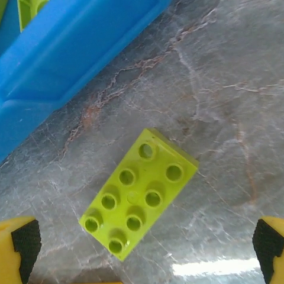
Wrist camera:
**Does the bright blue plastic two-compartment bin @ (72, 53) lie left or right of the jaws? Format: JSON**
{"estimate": "left"}

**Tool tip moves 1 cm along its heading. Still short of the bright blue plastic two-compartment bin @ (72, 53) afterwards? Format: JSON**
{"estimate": true}

